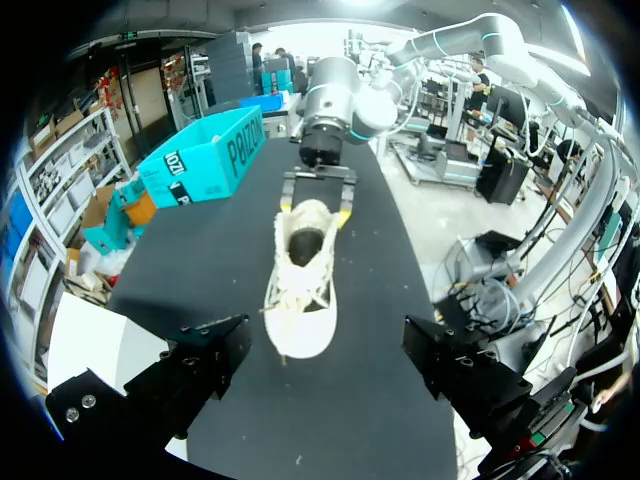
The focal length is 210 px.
> Distance, point (390, 414) to the shoe at pixel (305, 284)? Give it in centimetres. Reply in plain English.
It comes to 20.6 cm.
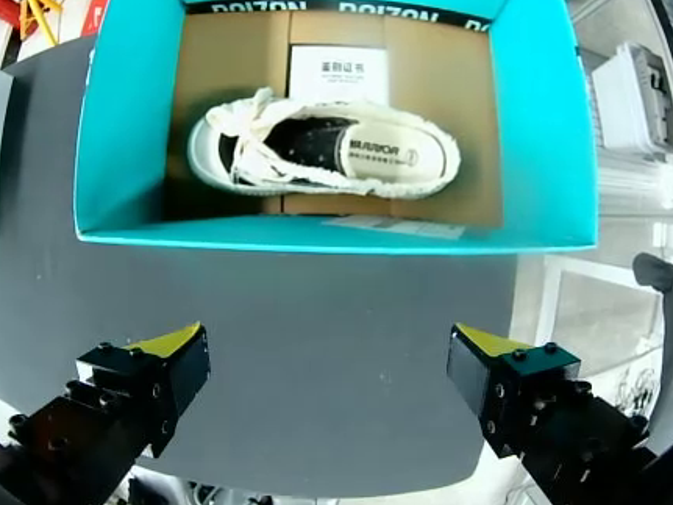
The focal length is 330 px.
> Distance, the teal box at pixel (128, 127) to point (170, 61)? Give it in centimetres. Reply in plain English.
It comes to 11.9 cm.
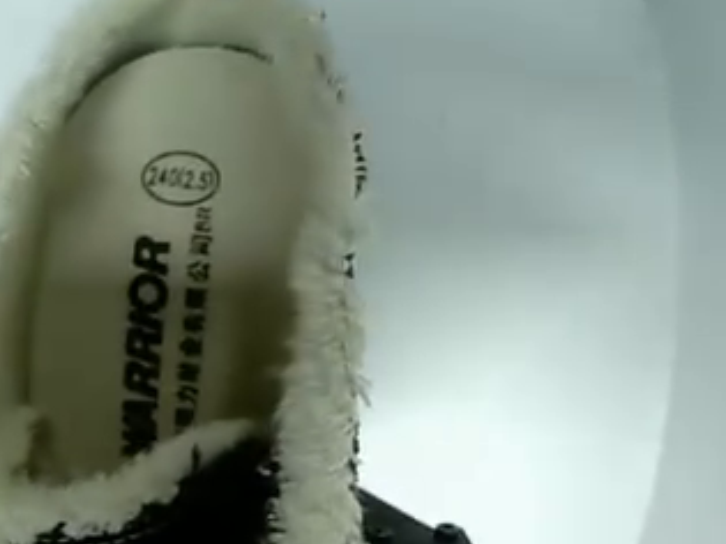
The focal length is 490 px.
> Distance, point (683, 406) to point (473, 97)? Give it in centimetres. Reply in plain English.
It comes to 14.1 cm.
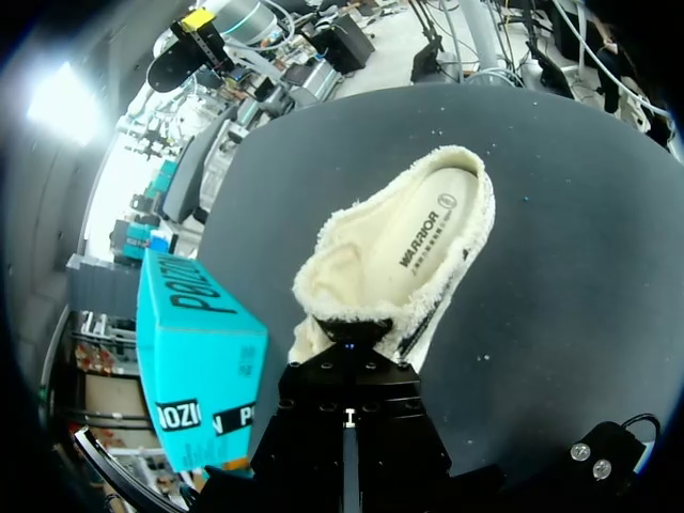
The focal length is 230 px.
> Distance, point (213, 386) to the shoe at pixel (410, 242)? Give it in centimetres. Reply in plain English.
It comes to 28.3 cm.
